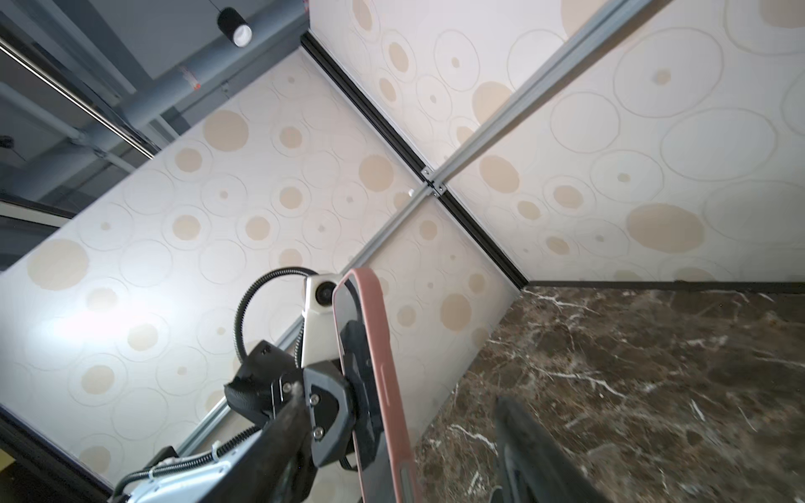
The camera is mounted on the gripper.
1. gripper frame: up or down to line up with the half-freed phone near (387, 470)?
It's down in the gripper's frame.
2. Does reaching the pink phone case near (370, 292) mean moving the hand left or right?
The answer is left.
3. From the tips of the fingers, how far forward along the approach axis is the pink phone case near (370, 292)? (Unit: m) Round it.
Still 0.06 m.
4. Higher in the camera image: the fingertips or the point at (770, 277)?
The point at (770, 277) is higher in the camera image.
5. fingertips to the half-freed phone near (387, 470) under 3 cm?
No
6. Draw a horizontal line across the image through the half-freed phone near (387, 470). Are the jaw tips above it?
Yes.
